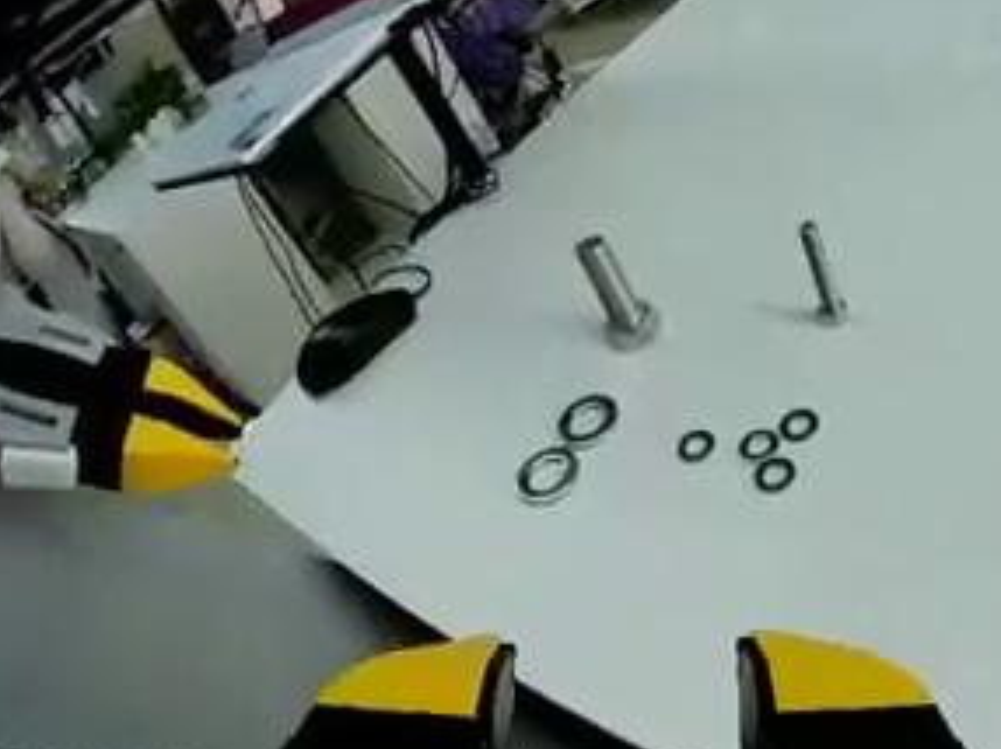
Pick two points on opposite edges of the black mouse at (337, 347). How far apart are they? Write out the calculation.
Actual size: about 11.0 cm
Edge pixels: (299, 383), (400, 291)
Size in the image = sqrt((400 - 299)^2 + (383 - 291)^2) = 137 px
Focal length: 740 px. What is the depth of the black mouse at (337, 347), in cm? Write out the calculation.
Distance = focal length * actual size / size in the image = 740 * 11.0 / 137 = 59.4 cm
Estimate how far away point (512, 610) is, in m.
0.32
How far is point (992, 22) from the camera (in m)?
0.54
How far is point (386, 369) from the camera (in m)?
0.53
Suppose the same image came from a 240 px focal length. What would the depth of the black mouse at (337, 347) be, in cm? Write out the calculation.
Distance = focal length * actual size / size in the image = 240 * 11.0 / 137 = 19.3 cm
